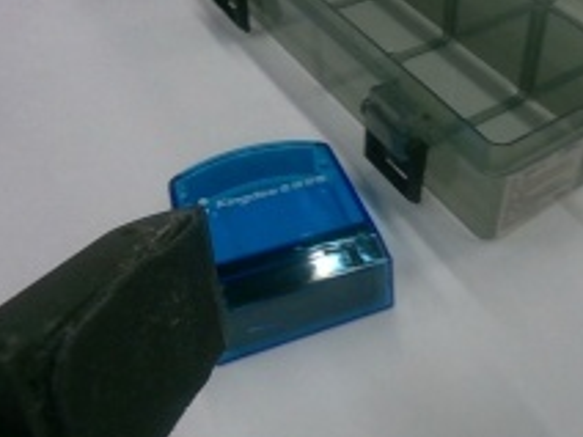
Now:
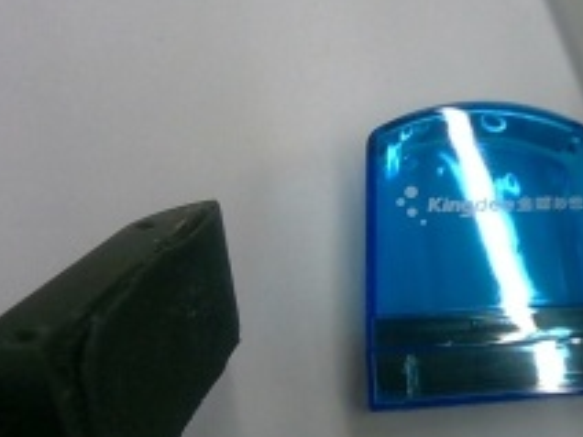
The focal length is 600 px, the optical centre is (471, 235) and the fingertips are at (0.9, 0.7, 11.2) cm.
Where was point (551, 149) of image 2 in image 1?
[298, 158]
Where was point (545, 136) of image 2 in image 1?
[292, 152]
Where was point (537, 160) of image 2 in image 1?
[289, 165]
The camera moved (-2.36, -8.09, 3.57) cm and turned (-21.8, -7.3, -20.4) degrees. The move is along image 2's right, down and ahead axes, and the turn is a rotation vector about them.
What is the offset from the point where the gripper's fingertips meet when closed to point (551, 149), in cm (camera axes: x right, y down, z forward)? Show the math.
Match in image 1: (298, 158)
Lens distortion: small
Without the rotation = (298, 158) rotated by (21.8, 7.3, 20.4) degrees = (444, -141)
Parallax in y = -141 - 149 = -290 px
Pixels from centre = -141 - 235 = -376 px
Depth = (focal length * move down - pixels from centre * move ahead) / parallax = (600 * (-8.09) - (-376) * 3.57) / (-290) = (-4854 - (-1342.32)) / (-290) = -3511.68 / (-290) = 12.1 cm
Right of the camera = (x - centre x) * depth / focal length = (551 - 471) * 12.1 / 600 = 1.6 cm
Down from the camera = (y - centre y) * depth / focal length = (149 - 235) * 12.1 / 600 = -1.7 cm
Offset = (right, down, depth) - fingertips = (1.6, -1.7, 12.1) - (0.9, 0.7, 11.2) = (0.7, -2.4, 0.9) cm
Between the fingers? no
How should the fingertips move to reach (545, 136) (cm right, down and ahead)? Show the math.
Match in image 1: (292, 152)
Lens distortion: small
Without the rotation = (292, 152) rotated by (21.8, 7.3, 20.4) degrees = (440, -151)
Parallax in y = -151 - 136 = -287 px
Pixels from centre = -151 - 235 = -386 px
Depth = (focal length * move down - pixels from centre * move ahead) / parallax = (600 * (-8.09) - (-386) * 3.57) / (-287) = (-4854 - (-1378.02)) / (-287) = -3475.98 / (-287) = 12.1 cm
Right of the camera = (x - centre x) * depth / focal length = (545 - 471) * 12.1 / 600 = 1.5 cm
Down from the camera = (y - centre y) * depth / focal length = (136 - 235) * 12.1 / 600 = -2.0 cm
Offset = (right, down, depth) - fingertips = (1.5, -2.0, 12.1) - (0.9, 0.7, 11.2) = (0.6, -2.7, 0.9) cm
Between the fingers? no
